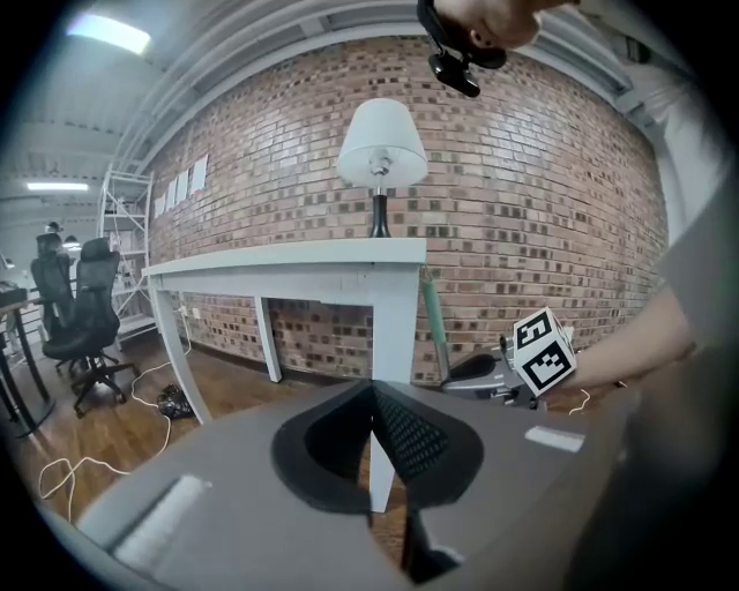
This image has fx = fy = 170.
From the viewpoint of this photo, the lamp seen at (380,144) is ten inches away.
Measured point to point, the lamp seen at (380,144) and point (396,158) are three inches apart.
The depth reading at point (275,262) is seven inches.
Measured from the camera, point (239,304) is thirty-eight inches away.
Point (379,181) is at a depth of fifteen inches.
